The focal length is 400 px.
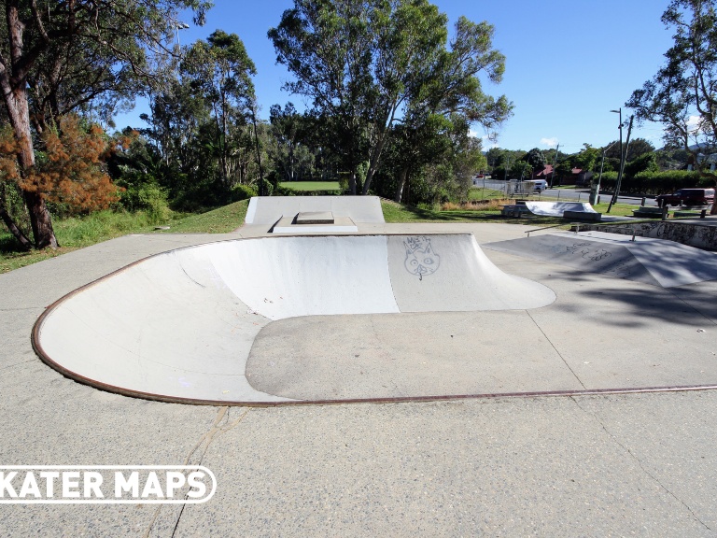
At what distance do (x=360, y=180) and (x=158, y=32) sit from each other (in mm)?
19864

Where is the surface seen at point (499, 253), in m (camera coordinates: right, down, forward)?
(4.09, -0.45, 11.80)

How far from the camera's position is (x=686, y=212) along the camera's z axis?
23.7 m

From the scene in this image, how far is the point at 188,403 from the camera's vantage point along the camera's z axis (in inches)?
117

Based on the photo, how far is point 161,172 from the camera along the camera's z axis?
84.8 feet

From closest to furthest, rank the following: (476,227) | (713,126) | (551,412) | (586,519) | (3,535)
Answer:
(3,535) < (586,519) < (551,412) < (476,227) < (713,126)

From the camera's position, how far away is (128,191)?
67.5 ft

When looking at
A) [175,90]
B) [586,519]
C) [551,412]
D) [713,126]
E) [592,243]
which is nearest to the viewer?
[586,519]

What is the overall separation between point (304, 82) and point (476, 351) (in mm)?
21933

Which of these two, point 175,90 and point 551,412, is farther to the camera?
point 175,90

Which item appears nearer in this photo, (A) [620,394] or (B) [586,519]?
(B) [586,519]

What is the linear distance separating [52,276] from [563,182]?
81258mm

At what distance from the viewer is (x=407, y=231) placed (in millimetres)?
13996

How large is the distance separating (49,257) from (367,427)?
9.47 metres

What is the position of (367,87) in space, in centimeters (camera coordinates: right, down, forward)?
(45, -992, 2172)

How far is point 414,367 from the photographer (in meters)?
4.77

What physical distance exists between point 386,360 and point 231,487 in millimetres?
2967

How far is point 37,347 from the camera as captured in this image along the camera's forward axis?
3532 millimetres

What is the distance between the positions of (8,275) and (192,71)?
319 inches

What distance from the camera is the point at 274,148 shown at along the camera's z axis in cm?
5868

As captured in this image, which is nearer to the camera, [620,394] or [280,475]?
[280,475]

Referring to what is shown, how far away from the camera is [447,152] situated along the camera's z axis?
24.2m

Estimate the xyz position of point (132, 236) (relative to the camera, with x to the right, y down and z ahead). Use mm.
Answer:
(-6764, -962, 11574)
